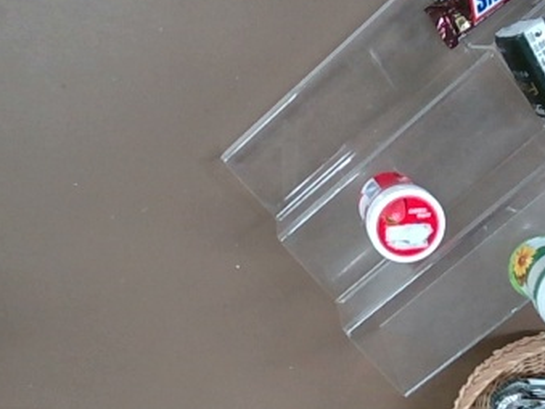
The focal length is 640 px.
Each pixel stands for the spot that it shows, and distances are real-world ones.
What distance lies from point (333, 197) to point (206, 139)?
0.415ft

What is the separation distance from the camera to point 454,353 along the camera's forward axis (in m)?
0.536

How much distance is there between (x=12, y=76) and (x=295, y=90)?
0.804ft

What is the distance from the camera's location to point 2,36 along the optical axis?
1.883 ft

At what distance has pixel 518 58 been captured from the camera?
0.449 metres

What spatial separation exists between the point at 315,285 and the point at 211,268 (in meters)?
0.102

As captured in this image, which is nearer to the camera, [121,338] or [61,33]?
[61,33]

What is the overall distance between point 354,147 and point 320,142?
31 mm

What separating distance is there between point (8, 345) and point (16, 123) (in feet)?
0.720

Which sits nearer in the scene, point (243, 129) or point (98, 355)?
point (243, 129)

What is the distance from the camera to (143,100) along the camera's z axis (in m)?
0.582

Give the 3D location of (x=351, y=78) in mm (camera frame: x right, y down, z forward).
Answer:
(70, -111, 571)

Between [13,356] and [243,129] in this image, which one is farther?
[13,356]

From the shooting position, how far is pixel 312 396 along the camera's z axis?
0.643 m

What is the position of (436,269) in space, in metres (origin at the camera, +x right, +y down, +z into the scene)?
(0.148, 0.059, 0.564)

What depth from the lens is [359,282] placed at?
59.1 centimetres

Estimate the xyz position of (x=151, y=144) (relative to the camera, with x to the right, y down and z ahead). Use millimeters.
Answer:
(-108, -54, 591)

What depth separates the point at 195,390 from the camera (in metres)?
0.645

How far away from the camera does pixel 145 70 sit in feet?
1.890

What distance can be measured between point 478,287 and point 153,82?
0.336 meters

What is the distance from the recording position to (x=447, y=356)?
53.5cm
